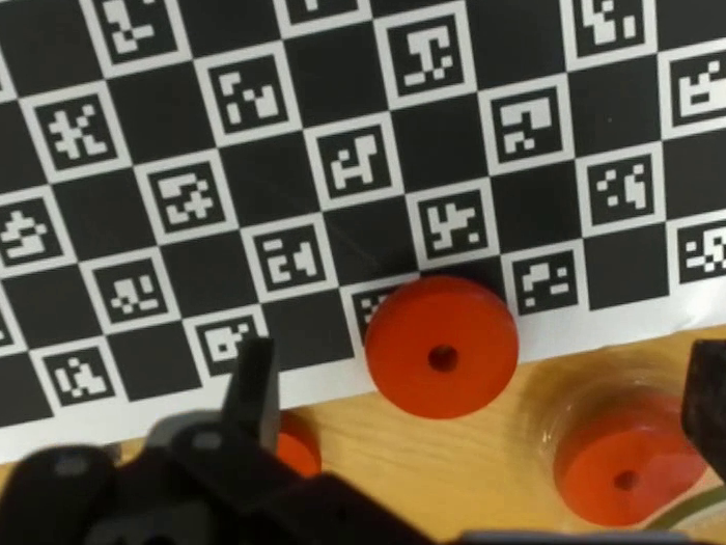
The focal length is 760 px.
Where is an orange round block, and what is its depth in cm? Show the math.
Pixel: (442, 334)
Edge pixels: (365, 347), (518, 347)
Size in the image = 518 - 365 = 153 px
Physical size ~ 3.7 cm
Distance from the camera = focal length * physical size / size in the image = 760 * 3.7 / 153 = 18.4 cm
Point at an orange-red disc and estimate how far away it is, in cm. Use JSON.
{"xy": [299, 445], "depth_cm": 21.9}
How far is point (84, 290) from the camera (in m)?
0.186
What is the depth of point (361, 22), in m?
0.164
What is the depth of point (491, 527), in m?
0.249
